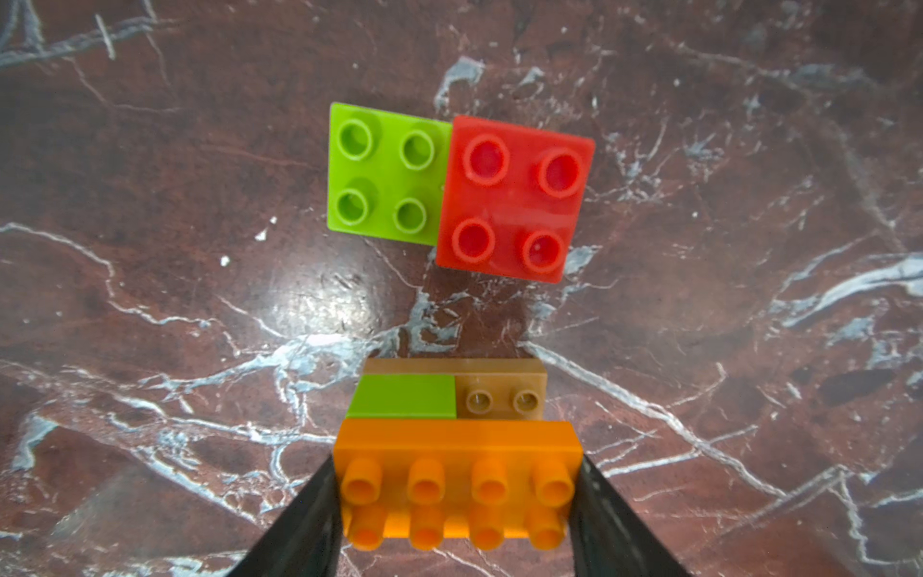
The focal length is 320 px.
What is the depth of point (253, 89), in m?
0.091
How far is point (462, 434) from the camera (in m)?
0.083
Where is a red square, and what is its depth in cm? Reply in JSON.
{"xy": [517, 169], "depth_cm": 7.2}
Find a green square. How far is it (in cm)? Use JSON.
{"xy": [389, 151], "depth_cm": 8.7}
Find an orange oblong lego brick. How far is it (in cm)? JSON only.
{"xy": [476, 479], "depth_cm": 7.8}
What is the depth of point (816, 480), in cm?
14.4
